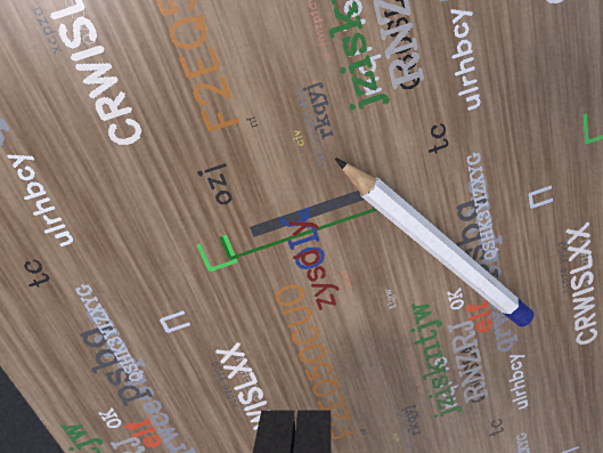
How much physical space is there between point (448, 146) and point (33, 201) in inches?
5.90

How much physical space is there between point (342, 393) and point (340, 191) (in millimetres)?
98

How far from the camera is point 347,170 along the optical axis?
17.7cm

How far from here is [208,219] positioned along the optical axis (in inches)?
7.30

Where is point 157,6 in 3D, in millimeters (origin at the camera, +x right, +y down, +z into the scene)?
(-45, -69, 155)

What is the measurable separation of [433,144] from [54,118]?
0.132 m

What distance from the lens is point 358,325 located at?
0.213 m

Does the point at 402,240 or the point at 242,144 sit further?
the point at 402,240

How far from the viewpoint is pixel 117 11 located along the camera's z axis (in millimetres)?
155

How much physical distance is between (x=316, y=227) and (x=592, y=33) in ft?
0.405

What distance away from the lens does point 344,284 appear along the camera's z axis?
20.4 cm

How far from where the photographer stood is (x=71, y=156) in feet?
0.561

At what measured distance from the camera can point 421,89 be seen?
17.4cm

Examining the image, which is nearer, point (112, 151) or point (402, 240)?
point (112, 151)

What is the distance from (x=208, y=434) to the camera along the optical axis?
0.744 ft

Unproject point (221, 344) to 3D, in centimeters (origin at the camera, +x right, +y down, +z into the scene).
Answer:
(-3.3, 4.9, 20.8)
